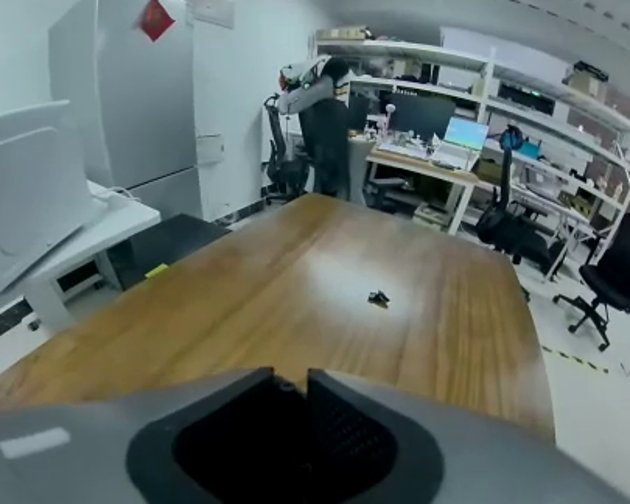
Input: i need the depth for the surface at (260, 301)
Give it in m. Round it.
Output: ~0.33 meters
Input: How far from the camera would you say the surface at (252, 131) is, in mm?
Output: ~1935 millimeters
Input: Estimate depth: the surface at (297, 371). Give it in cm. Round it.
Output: ~25 centimeters
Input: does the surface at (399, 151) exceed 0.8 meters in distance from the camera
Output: Yes
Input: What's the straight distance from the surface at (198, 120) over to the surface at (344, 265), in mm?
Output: ~1588 millimeters
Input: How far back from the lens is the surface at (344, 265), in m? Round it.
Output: ~0.43 meters
